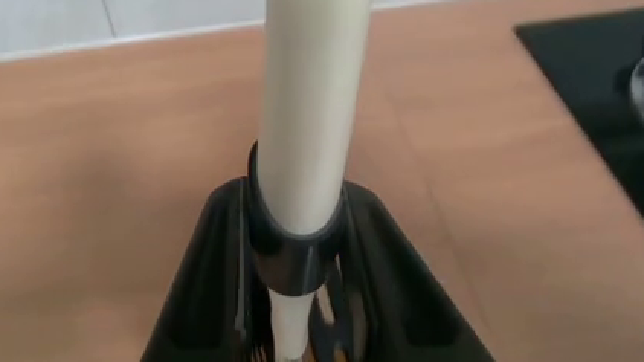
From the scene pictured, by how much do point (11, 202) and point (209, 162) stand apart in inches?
8.23

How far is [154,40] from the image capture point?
59.4cm

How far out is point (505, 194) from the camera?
0.47 m

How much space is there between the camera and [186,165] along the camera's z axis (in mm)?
486

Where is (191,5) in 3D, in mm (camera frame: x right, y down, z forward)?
(-156, -209, 594)

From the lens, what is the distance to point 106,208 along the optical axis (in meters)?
0.47

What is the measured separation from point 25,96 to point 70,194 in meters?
0.14

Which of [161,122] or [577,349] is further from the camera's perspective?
[161,122]

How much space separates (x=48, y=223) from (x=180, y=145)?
154 millimetres

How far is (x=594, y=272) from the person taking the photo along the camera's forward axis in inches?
16.28

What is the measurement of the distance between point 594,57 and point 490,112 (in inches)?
5.70

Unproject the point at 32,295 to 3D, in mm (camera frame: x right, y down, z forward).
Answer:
(-269, 106, 427)

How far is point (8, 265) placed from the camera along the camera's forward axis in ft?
1.44

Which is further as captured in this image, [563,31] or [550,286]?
[563,31]

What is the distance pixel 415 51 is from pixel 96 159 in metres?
0.36

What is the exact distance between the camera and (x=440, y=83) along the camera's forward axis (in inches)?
21.52

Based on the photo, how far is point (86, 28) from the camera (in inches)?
22.77

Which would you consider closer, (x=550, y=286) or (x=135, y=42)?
(x=550, y=286)

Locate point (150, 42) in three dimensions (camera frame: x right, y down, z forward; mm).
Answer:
(-206, -167, 589)

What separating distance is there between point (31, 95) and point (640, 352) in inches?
24.28

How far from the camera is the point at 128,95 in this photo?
0.55 m
